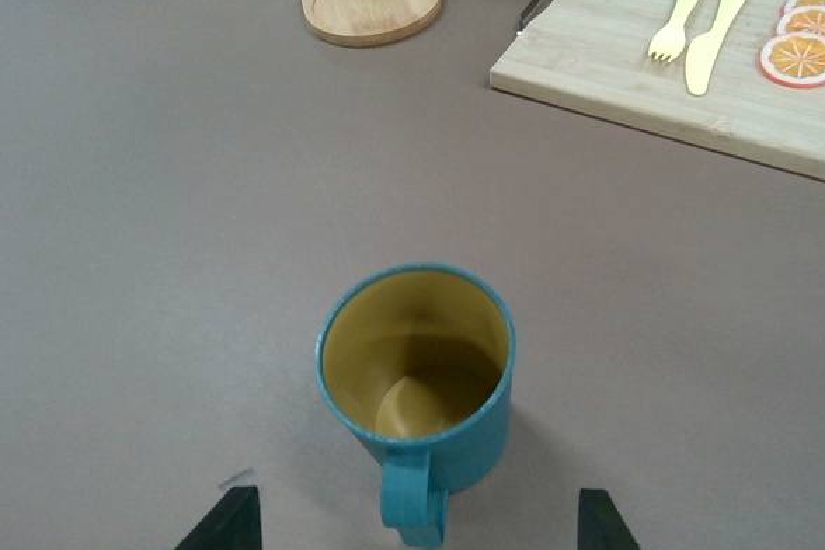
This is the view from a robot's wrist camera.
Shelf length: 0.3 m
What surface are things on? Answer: They are on a plain grey surface.
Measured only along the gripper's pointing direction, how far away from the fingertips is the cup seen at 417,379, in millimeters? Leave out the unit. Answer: 158
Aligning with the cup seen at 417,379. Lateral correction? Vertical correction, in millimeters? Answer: 11 left, 10 up
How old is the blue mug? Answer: Can't tell from the photo.
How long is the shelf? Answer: 0.3 m
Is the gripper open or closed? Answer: The gripper is open.
